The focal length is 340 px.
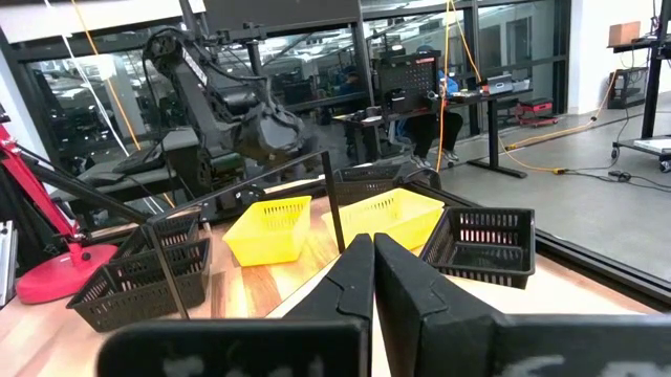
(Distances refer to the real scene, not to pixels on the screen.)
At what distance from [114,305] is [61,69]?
401.8cm

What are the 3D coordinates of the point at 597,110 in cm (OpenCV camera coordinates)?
(393.3, -123.9, 522.0)

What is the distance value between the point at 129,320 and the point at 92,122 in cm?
388.8

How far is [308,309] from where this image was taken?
6.0cm

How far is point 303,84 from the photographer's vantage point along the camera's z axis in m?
4.019

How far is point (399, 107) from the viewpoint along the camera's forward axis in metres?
2.633

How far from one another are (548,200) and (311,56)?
2872 mm

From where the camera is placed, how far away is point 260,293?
0.459 meters

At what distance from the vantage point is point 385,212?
599 millimetres

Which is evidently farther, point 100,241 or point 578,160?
point 578,160

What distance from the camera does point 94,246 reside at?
0.636 m

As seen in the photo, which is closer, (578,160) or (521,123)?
(578,160)

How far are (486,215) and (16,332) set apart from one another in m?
0.664

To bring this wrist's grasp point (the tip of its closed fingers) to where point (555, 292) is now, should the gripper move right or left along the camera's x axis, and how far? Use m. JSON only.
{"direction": "right", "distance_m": 0.222}

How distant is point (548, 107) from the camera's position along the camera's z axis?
17.272 ft

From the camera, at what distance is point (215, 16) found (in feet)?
11.408

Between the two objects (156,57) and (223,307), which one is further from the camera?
(156,57)

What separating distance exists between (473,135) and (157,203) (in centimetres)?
472.3

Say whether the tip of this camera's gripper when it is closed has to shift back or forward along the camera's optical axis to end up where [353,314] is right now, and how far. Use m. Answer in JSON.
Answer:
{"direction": "back", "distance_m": 0.050}

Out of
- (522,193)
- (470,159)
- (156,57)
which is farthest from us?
(470,159)

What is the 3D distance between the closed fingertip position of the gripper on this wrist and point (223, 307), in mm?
395

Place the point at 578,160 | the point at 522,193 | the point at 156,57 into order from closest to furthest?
the point at 156,57
the point at 522,193
the point at 578,160

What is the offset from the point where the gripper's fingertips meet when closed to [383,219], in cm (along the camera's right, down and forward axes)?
(6.1, 3.2, 48.7)

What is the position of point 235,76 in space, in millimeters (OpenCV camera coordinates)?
(-189, -201, 603)

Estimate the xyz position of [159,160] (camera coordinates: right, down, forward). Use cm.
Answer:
(-62.5, -10.2, 116.2)

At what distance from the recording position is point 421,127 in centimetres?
309.5

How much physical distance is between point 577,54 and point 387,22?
9.621ft
